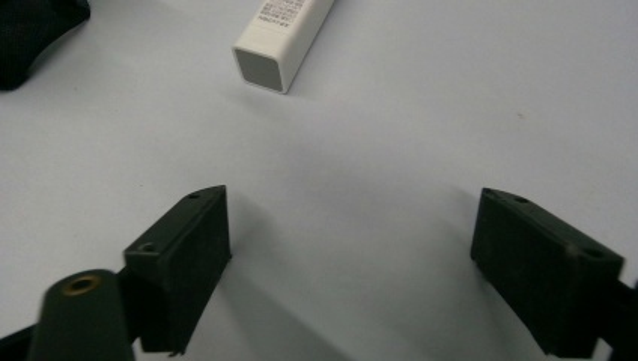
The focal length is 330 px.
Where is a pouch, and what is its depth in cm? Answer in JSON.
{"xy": [30, 38], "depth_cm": 12.8}
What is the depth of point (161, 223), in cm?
6.9
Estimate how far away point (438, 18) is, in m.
0.145
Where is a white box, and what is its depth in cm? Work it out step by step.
Pixel: (282, 38)
Endpoints: (252, 20), (309, 50)
Size in pixels = sqrt((309 - 252)^2 + (50 - 20)^2) = 64 px
Physical size ≈ 2.4 cm
Distance from the camera = focal length * physical size / size in pixels = 330 * 2.4 / 64 = 12.4 cm
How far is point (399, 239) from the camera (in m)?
0.104
